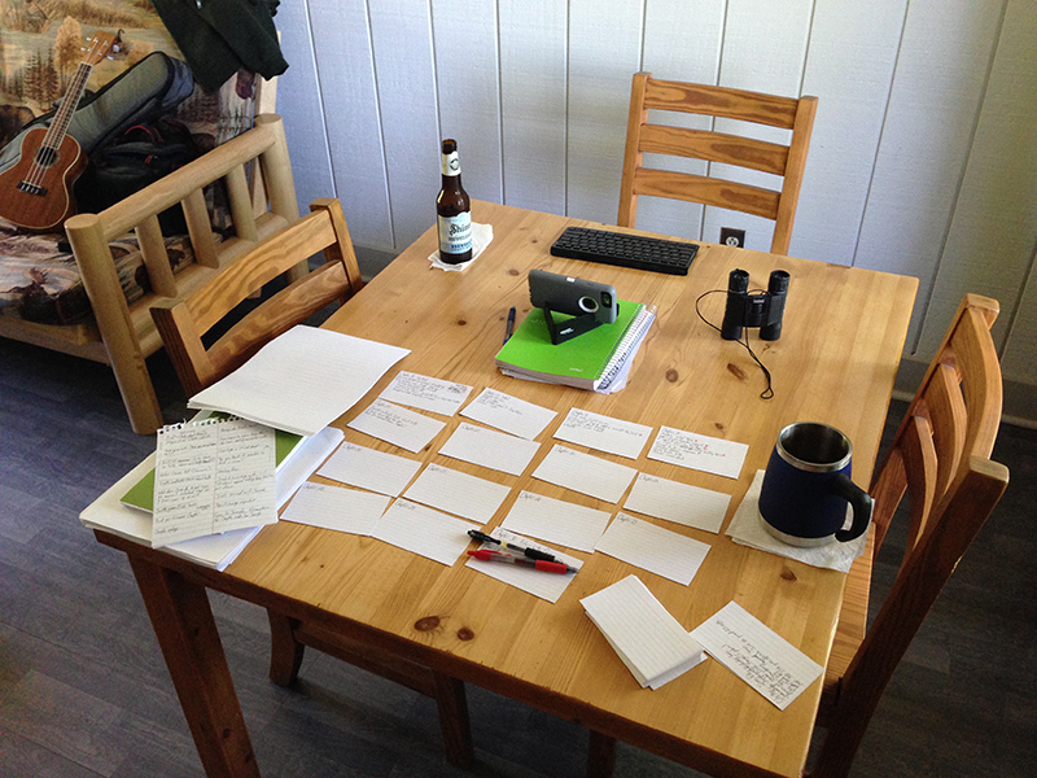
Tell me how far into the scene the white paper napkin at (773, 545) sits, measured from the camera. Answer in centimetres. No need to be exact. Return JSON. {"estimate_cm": 146}
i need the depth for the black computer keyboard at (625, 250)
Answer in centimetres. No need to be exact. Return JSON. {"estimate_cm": 202}
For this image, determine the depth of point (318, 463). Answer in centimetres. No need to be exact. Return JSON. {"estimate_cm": 159}
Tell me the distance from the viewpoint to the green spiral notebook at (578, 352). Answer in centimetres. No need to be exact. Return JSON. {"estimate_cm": 175}
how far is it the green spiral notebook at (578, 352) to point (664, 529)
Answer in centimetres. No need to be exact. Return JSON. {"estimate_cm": 36}
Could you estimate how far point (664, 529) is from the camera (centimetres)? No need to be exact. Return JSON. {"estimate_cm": 149}
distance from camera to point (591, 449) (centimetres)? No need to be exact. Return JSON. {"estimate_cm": 161}
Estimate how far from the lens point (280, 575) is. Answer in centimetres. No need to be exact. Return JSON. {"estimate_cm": 144}
